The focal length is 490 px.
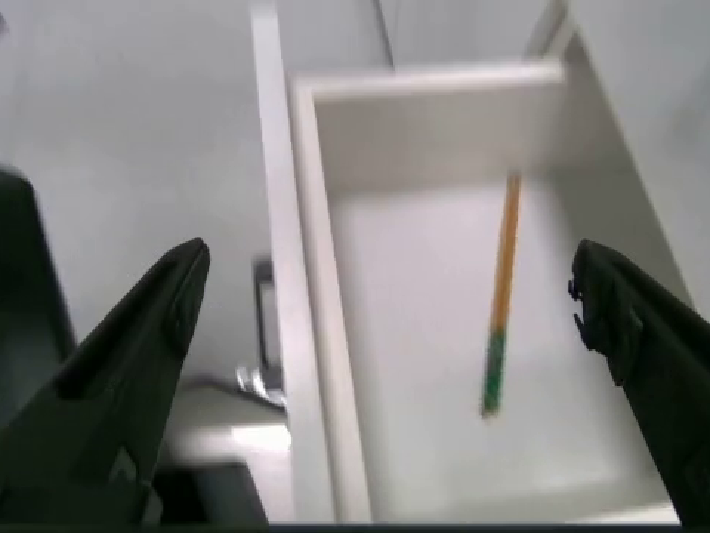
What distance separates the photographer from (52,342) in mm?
322

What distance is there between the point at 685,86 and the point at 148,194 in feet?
2.780

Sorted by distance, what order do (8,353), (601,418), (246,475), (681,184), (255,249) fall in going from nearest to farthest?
(681,184) → (8,353) → (601,418) → (246,475) → (255,249)

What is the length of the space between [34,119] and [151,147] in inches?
10.44

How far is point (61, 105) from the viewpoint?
3.181 ft

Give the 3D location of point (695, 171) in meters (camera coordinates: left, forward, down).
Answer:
(-0.176, 0.242, -0.049)

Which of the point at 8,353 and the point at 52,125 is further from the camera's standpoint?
the point at 52,125

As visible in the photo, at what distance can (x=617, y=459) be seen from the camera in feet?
1.264

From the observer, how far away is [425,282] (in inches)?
17.46

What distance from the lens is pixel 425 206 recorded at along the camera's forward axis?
474 millimetres

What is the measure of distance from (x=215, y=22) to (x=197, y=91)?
0.621ft

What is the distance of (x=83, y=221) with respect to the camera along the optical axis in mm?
865

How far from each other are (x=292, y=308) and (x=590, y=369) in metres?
0.298

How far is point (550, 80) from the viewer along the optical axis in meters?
0.363

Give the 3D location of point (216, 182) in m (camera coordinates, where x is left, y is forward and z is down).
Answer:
(0.258, 0.886, -0.154)

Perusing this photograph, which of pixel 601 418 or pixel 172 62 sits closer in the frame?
pixel 601 418

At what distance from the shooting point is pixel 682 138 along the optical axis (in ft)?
0.814

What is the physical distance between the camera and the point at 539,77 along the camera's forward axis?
1.192ft

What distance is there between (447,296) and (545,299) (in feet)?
0.296

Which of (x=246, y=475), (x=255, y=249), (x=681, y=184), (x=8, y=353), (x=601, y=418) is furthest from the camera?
(x=255, y=249)

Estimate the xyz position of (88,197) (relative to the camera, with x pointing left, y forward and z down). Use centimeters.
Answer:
(49.7, 88.5, -12.7)

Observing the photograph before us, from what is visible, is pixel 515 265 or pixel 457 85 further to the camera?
pixel 515 265

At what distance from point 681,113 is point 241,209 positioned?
0.723 m
